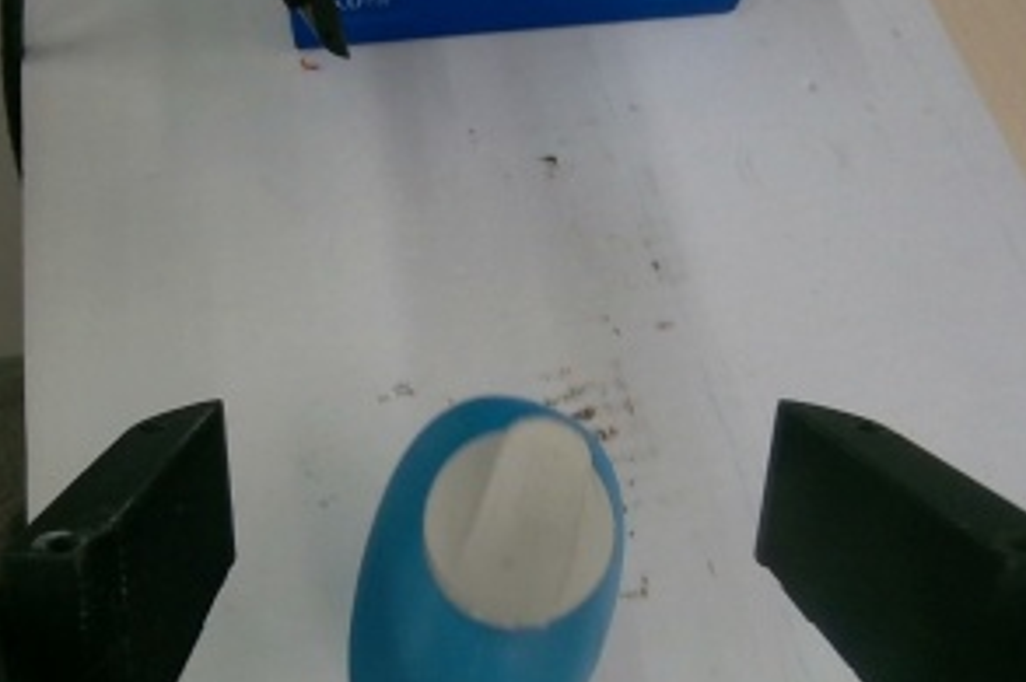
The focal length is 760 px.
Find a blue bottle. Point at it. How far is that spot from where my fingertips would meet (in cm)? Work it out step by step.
Where the fingertips would meet: at (486, 449), depth ≈ 11.2 cm
Blue bottle: at (491, 568), depth ≈ 14.0 cm
Ahead = object depth - fingertip depth = 14.0 - 11.2 = 2.8 cm
Right of the fingertips ≈ 0.3 cm
Down from the fingertips ≈ 2.4 cm
Distance = sqrt(ahead^2 + right^2 + down^2) = sqrt(2.8^2 + 0.3^2 + 2.4^2) = 3.7 cm
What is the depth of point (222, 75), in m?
0.389
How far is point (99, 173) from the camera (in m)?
0.368
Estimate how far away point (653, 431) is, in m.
0.336
